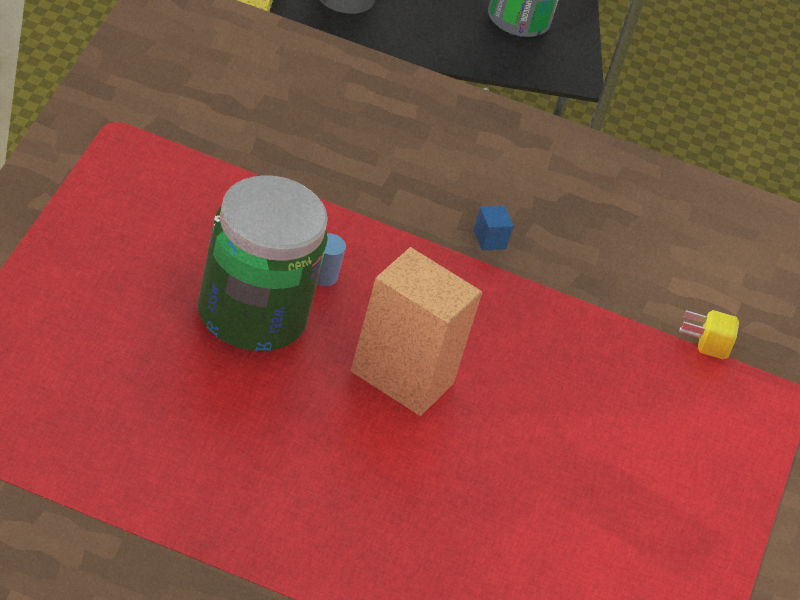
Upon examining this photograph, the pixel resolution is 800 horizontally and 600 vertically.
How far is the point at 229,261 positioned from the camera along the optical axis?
1734mm

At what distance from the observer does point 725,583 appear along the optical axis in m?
1.72

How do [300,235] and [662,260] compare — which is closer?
[300,235]

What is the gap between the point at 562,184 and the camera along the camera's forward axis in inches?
78.27

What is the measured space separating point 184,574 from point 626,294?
0.46 meters

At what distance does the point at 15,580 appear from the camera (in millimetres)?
1604

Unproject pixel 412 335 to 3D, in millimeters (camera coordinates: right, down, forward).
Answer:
(9, 25, 1738)

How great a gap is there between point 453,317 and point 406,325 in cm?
3.8

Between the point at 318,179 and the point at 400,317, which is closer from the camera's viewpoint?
the point at 400,317

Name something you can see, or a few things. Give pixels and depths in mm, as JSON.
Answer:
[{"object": "charger", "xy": [712, 332], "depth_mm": 1862}, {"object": "block", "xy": [493, 227], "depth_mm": 1899}]

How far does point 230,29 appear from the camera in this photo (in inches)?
80.41

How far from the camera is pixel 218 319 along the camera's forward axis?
5.817ft

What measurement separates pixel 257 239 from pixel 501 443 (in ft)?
0.75

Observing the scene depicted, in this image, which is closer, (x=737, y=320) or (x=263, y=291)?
(x=263, y=291)

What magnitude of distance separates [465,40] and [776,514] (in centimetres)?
129.6

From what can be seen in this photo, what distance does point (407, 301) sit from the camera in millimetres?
1723

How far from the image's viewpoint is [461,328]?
1.75m

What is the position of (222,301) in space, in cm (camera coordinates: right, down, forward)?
(-12.5, 0.1, 176.0)
